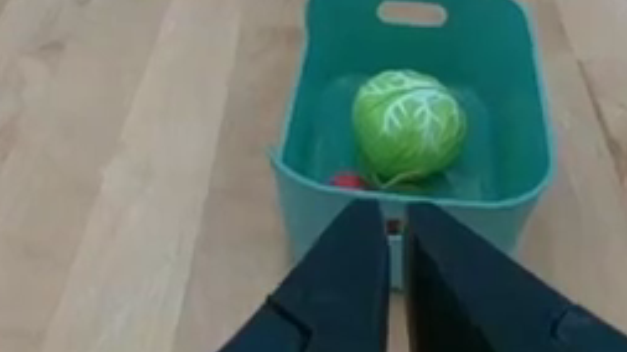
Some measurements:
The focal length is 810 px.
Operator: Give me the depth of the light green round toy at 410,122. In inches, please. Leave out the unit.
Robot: 12.9
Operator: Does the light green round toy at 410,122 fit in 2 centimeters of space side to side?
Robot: no
